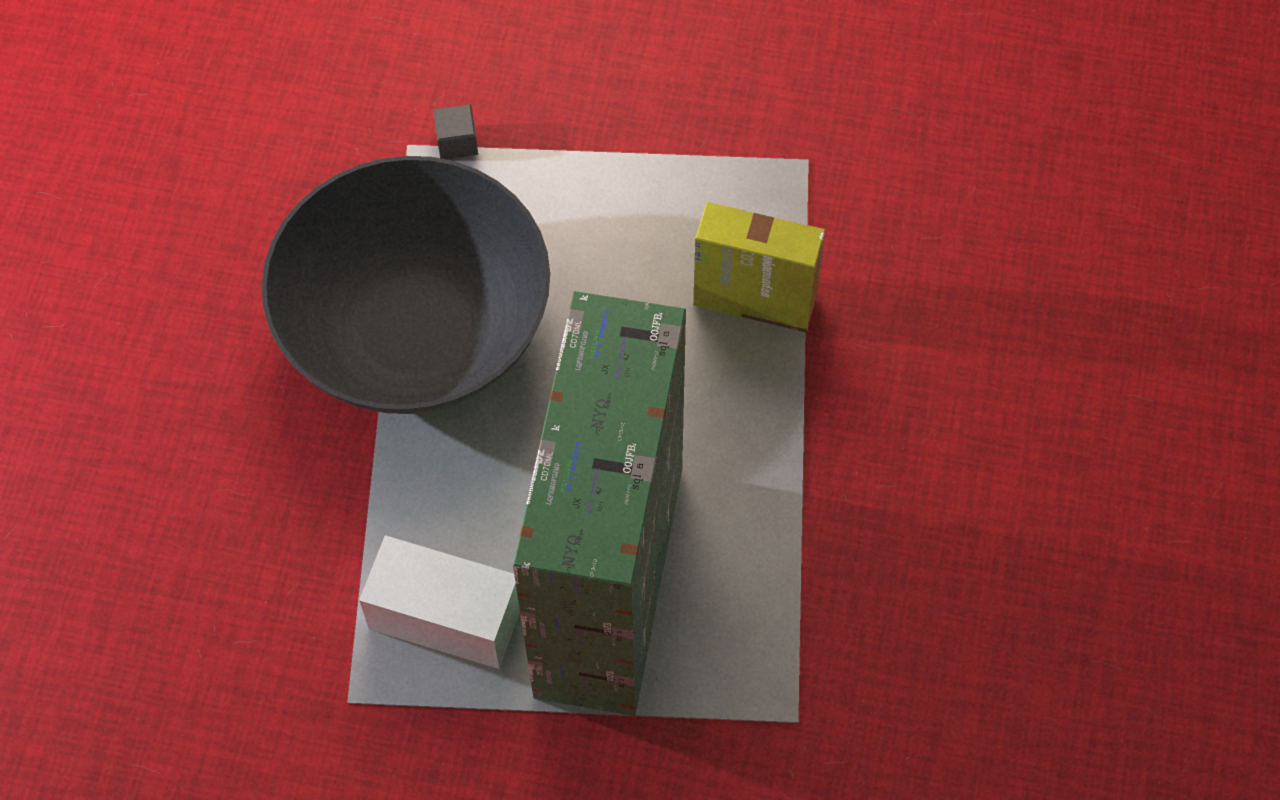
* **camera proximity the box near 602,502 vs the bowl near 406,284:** The box.
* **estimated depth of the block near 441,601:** 1.32 m.
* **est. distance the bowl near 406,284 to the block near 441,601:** 0.24 m.
